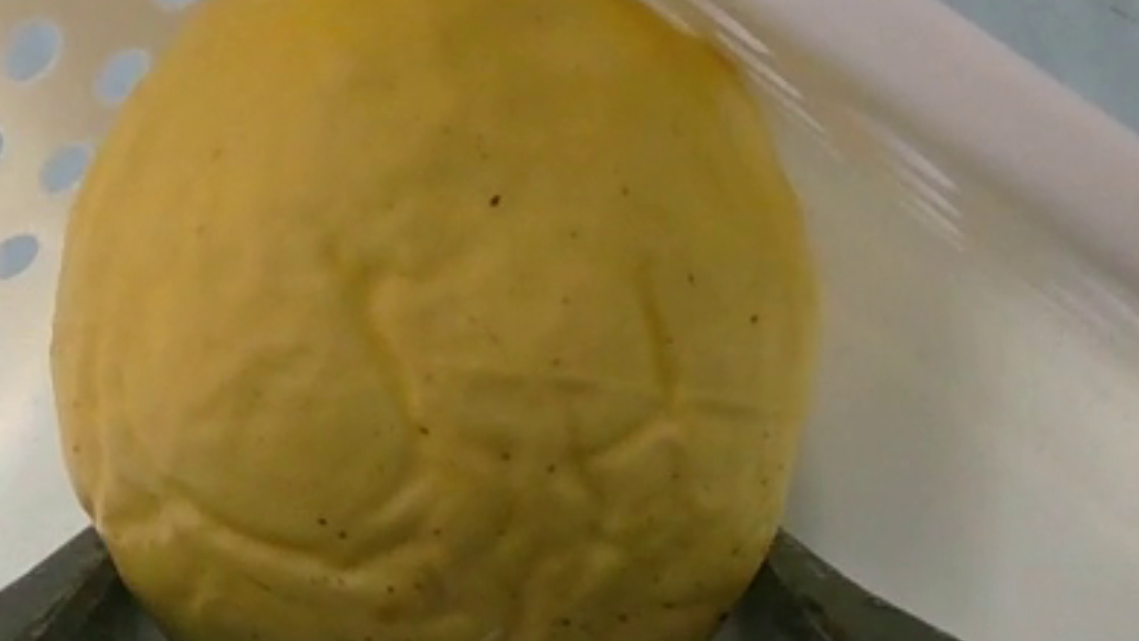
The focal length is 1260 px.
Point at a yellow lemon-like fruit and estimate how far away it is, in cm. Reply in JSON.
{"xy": [438, 319], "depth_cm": 9.3}
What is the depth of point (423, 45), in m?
0.097
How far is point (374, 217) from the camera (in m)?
0.094
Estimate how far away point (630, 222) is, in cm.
9.7
